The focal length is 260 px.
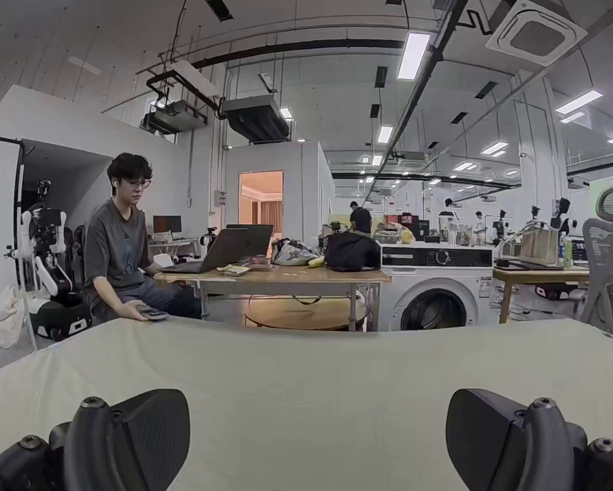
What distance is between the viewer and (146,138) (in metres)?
4.55

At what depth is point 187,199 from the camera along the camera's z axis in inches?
222.51

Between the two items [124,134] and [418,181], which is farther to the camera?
[418,181]

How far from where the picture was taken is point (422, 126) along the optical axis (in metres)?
7.33

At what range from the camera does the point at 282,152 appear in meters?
6.10

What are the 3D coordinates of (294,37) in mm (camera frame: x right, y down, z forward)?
(-270, -4041, 4108)

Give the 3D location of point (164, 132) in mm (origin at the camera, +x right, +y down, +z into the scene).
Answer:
(-3350, -2709, 5330)

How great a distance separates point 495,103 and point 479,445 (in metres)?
8.26

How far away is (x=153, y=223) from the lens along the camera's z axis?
468.9 centimetres

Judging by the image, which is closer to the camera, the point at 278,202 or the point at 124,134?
the point at 124,134

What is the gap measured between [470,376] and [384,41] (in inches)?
161.46

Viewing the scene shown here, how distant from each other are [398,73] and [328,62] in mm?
2730

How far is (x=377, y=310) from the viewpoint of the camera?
117.8 cm

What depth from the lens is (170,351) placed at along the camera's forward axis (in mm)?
646

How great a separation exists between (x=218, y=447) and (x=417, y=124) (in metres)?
8.95

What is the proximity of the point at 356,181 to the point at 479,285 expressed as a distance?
23.414ft

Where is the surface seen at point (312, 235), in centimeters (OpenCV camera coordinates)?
(12.8, -23.3, 611.3)

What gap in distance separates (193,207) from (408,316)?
5587 mm

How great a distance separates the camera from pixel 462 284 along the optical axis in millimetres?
1101

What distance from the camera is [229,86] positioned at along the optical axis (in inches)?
216.05

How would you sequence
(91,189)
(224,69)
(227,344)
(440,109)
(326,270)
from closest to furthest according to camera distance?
(227,344) < (326,270) < (91,189) < (224,69) < (440,109)

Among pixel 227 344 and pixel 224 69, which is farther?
pixel 224 69

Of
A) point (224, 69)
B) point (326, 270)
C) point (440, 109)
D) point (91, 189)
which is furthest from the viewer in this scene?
point (440, 109)
